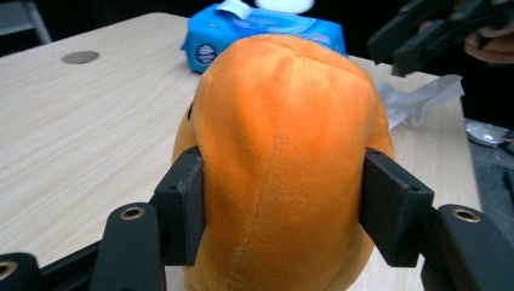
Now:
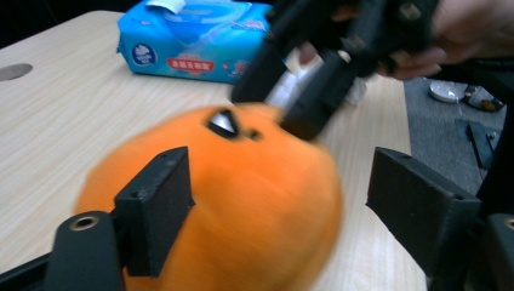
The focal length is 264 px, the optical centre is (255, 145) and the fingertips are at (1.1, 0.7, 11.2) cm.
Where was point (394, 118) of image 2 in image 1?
[454, 148]
